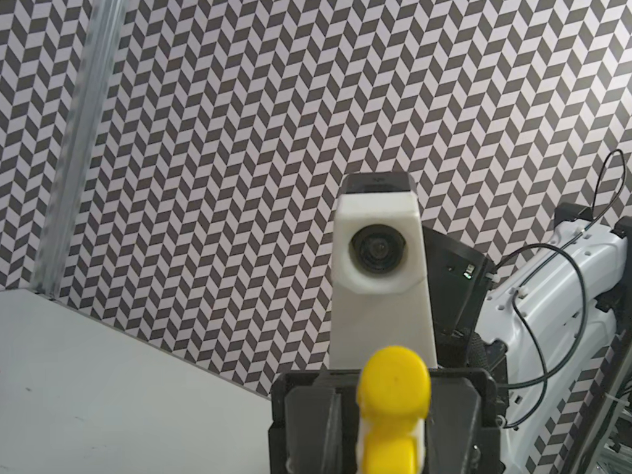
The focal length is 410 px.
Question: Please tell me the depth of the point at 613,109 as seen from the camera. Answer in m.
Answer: 0.628 m.

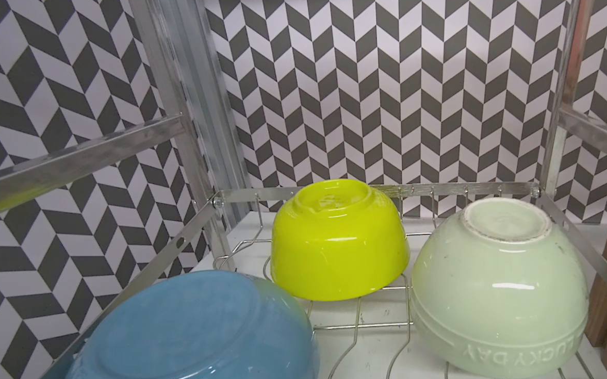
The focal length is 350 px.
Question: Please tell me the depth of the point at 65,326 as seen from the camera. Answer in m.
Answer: 0.345 m.

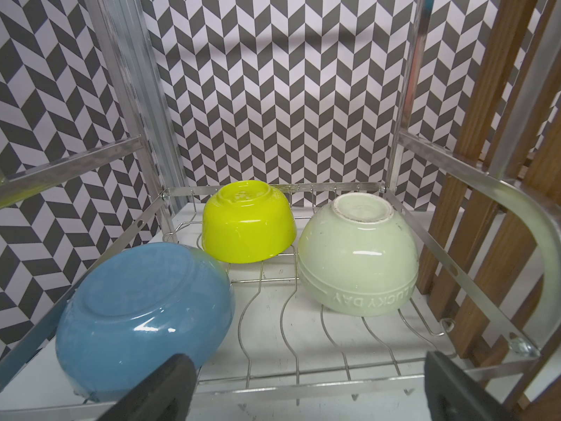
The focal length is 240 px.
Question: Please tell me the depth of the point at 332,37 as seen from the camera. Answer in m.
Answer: 0.358 m.

